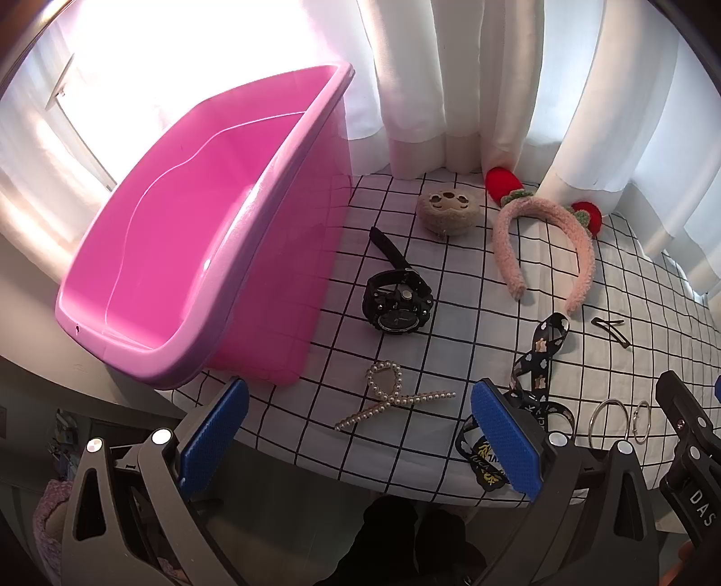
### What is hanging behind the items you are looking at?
White curtains are hanging behind them, with bright light coming through.

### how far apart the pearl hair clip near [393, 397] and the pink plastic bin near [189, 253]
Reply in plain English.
The straight-line distance between the pearl hair clip near [393, 397] and the pink plastic bin near [189, 253] is 32.6 cm.

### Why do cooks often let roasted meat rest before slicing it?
Resting helps the meat hold on to its juices when it is cut.

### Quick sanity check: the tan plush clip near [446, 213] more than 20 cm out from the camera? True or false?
True.

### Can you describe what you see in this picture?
A pink plastic bin sits beside a black watch, a fluffy pink headband, a pearl accessory, a printed lanyard and other small items on a covered surface by white curtains.

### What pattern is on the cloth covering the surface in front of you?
Black grid lines on white

